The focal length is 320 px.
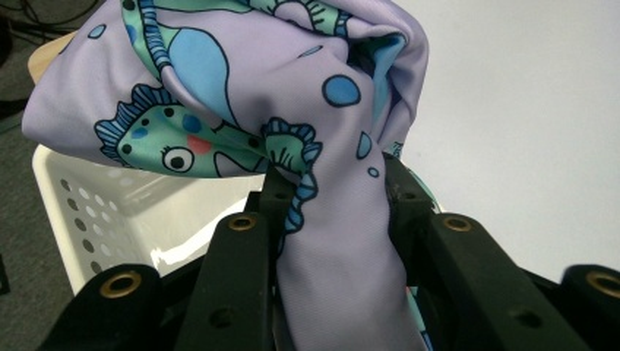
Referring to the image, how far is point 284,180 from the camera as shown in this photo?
92mm

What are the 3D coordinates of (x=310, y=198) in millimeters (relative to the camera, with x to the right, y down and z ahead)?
(0, 5, 78)

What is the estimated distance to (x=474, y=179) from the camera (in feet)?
0.828

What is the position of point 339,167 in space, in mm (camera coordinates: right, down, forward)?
(7, -2, 80)

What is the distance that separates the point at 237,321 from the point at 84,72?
0.092m

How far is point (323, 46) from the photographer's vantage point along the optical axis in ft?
0.274

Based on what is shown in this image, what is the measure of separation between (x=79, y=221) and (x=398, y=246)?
0.183 metres

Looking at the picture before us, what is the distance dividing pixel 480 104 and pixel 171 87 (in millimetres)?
273

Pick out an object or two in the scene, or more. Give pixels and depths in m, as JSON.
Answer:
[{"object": "cloth", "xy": [337, 242], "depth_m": 0.075}, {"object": "basket", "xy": [89, 212], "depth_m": 0.199}]

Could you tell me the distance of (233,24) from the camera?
0.088 m

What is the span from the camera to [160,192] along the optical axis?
24.7 cm

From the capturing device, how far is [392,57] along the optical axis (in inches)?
3.55

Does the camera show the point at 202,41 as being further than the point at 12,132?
No

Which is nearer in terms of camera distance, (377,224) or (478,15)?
(377,224)

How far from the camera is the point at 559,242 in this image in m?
0.233

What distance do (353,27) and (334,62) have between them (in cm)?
1.4

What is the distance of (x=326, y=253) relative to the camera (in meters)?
0.074

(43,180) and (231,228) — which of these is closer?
(231,228)
